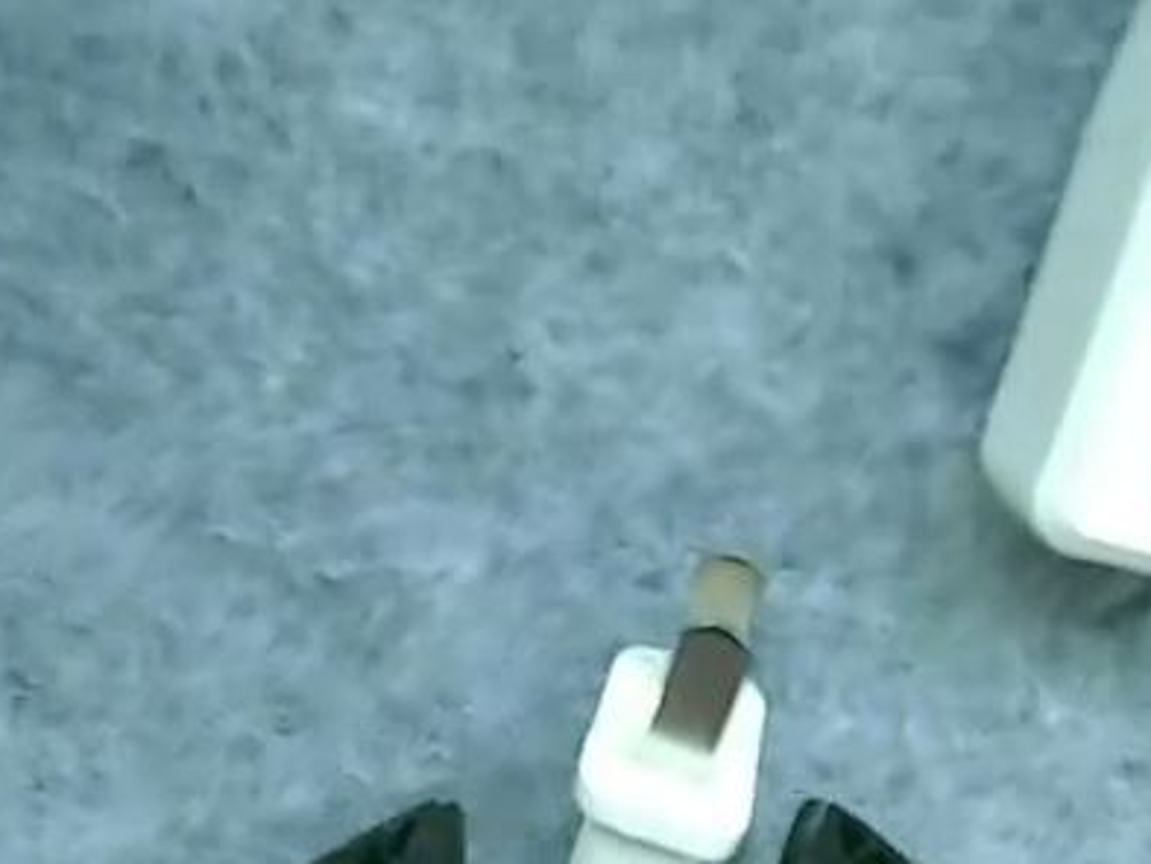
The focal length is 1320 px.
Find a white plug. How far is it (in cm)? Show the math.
Pixel: (663, 803)
Opposite edges: (574, 792), (751, 818)
Size in pixels = sqrt((751 - 574)^2 + (818 - 792)^2) = 179 px
Physical size: about 1.5 cm
Depth = focal length * physical size / size in pixels = 1320 * 1.5 / 179 = 11.1 cm
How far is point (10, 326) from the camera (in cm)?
12.2
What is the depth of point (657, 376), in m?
0.118
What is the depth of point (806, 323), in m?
0.115
